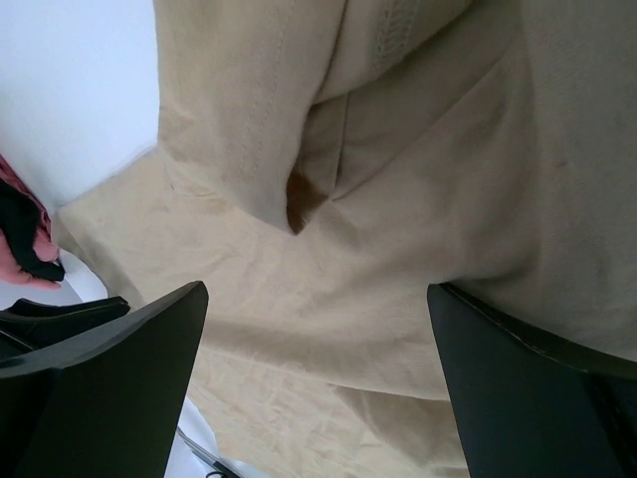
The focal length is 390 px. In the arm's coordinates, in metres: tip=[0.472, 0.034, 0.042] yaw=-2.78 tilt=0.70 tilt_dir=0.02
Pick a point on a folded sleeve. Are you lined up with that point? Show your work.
Folded sleeve: at (299, 129)
Where the gripper would land if it went straight down: (355, 254)
Offset right in the picture ≈ -0.011 m
Offset up in the picture ≈ 0.059 m
Picture right, in the arm's axes = (cos(yaw), sin(yaw)) = (cos(-2.78), sin(-2.78)) = (-0.935, -0.354)
Picture up, in the arm's axes = (-sin(yaw), cos(yaw)) = (0.354, -0.935)
Move = offset right × picture right + offset up × picture up = -0.011 × (-0.935, -0.354) + 0.059 × (0.354, -0.935) = (0.031, -0.051) m
Target = tip + move = (0.472, 0.034) + (0.031, -0.051) = (0.503, -0.017) m
Length of the move = √(0.031² + (-0.051)²) = 0.060 m
Lined up (within 0.02 m)? 0.060 ≥ 0.02, so no
